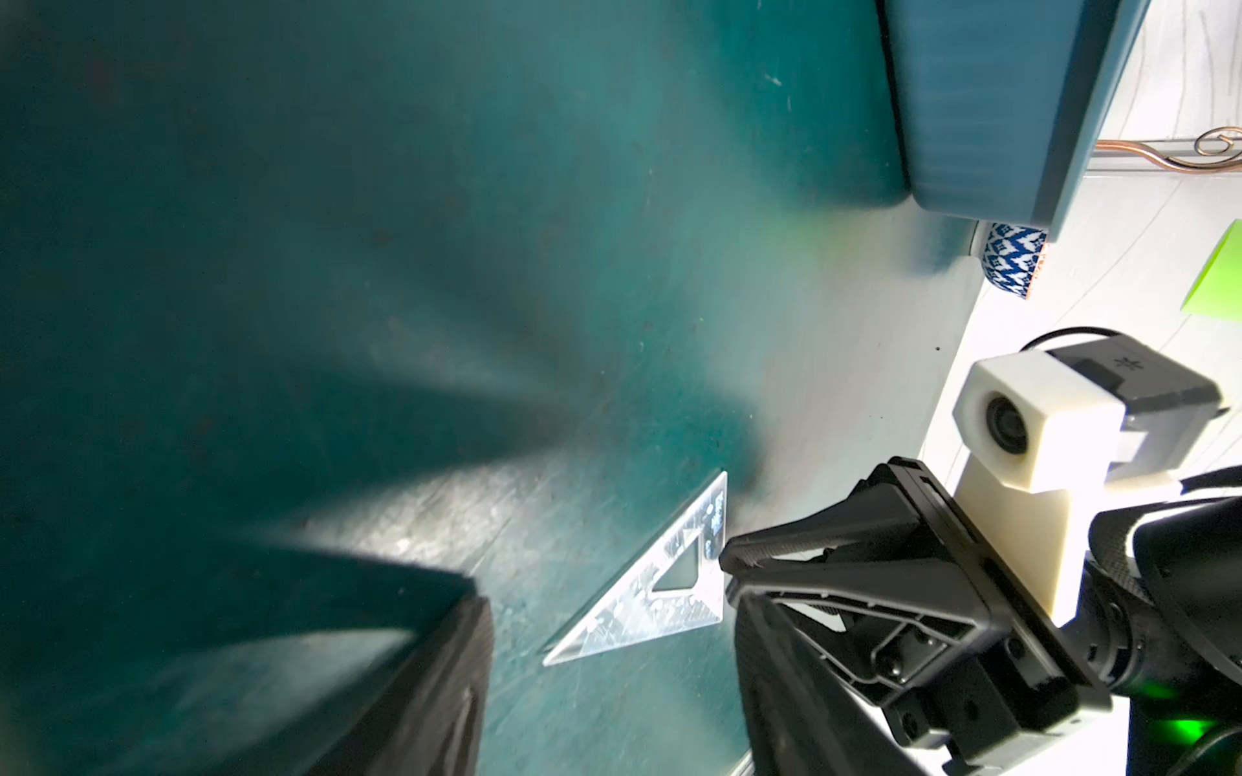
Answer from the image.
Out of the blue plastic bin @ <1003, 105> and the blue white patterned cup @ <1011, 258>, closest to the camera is the blue plastic bin.
